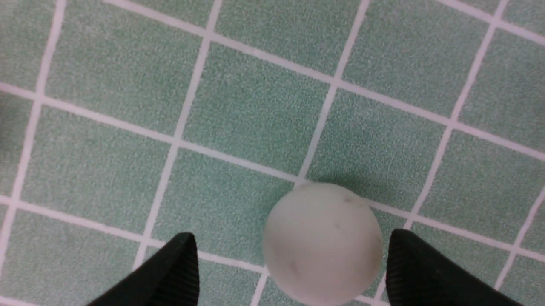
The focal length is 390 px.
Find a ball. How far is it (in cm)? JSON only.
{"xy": [322, 235], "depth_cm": 11.6}
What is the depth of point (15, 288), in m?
0.147
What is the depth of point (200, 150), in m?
0.143
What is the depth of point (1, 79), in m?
0.132
